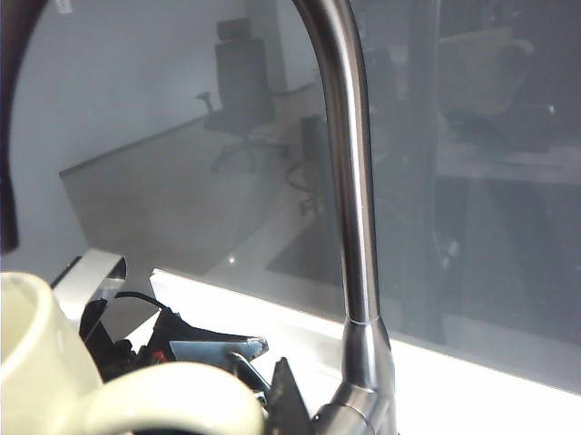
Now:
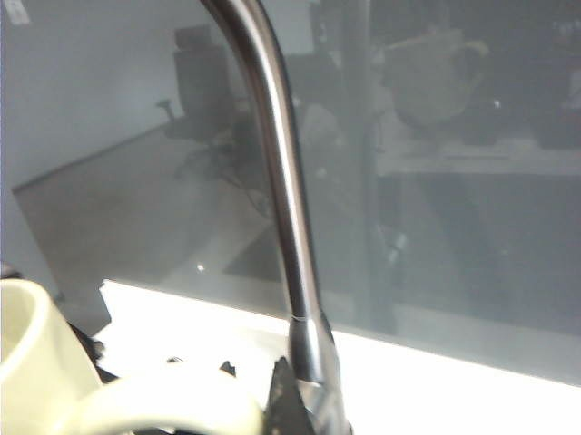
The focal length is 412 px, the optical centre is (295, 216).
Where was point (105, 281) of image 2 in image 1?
[156, 271]
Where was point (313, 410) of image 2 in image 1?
[368, 416]
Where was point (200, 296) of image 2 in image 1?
[246, 290]
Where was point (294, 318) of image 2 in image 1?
[352, 322]
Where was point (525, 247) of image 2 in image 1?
out of view
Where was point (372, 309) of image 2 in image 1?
[426, 316]
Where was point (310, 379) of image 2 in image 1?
[364, 385]
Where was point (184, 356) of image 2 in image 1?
hidden
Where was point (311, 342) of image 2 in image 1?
[368, 348]
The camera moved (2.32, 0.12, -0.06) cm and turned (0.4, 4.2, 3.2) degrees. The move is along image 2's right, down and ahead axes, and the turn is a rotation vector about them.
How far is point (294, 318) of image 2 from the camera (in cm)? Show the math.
Match in image 1: (352, 322)
Lens distortion: small
Corrected for the turn = (352, 322) rotated by (-0.4, -4.2, -3.2) degrees = (327, 322)
Disparity in x = 327 - 294 = 33 px
Pixels from centre = 327 - 295 = 32 px
Depth = (focal length * move right - pixels from centre * move ahead) / disparity = (412 * 2.32 - 32 * (-0.06)) / 33 = (955.84 - (-1.92)) / 33 = 957.76 / 33 = 29.0 cm
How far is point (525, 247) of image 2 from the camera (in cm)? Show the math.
Match in image 1: out of view, so can't triangulate
Estimated depth ≈ 28.4 cm
